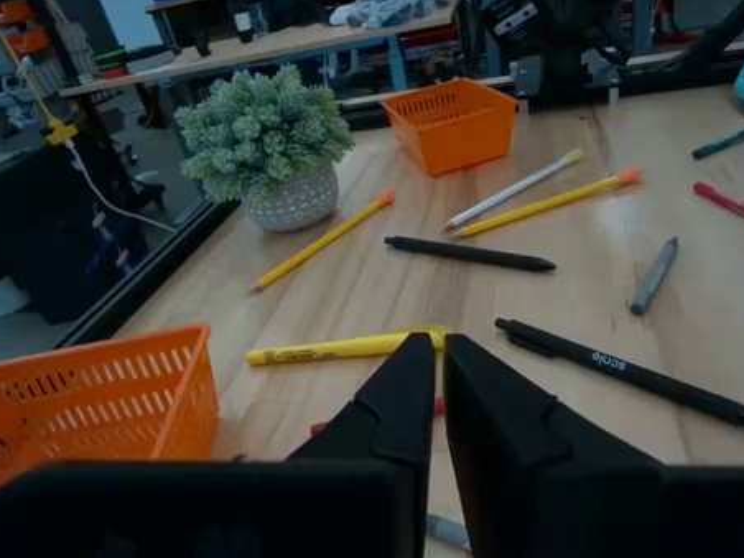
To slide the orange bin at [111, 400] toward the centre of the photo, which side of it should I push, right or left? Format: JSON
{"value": "left"}
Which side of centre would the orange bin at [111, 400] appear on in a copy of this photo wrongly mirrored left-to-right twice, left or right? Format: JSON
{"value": "left"}
